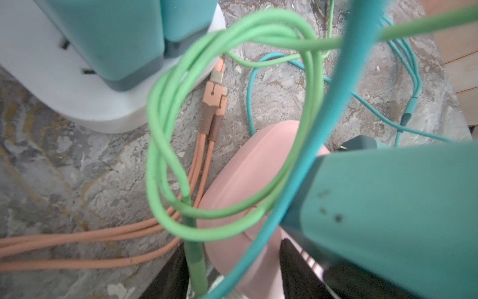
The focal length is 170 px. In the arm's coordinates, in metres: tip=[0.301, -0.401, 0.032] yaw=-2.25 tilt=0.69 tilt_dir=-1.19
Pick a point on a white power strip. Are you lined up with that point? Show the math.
White power strip: at (47, 67)
Spot straight below the gripper: (220, 235)
Error right in the image ≈ -0.081 m
Error up in the image ≈ 0.078 m
Image right, in the arm's axes = (cos(yaw), sin(yaw)) = (cos(-2.25), sin(-2.25)) = (-0.628, -0.778)
Image up, in the arm's axes = (-sin(yaw), cos(yaw)) = (0.778, -0.628)
Move = error right × image right + error up × image up = -0.081 × (-0.628, -0.778) + 0.078 × (0.778, -0.628) = (0.112, 0.014) m
Goal = tip + move = (0.301, -0.401) + (0.112, 0.014) = (0.413, -0.387) m
Length of the move = √(0.112² + 0.014²) = 0.113 m
Lined up (within 0.02 m)? 0.113 ≥ 0.02, so no
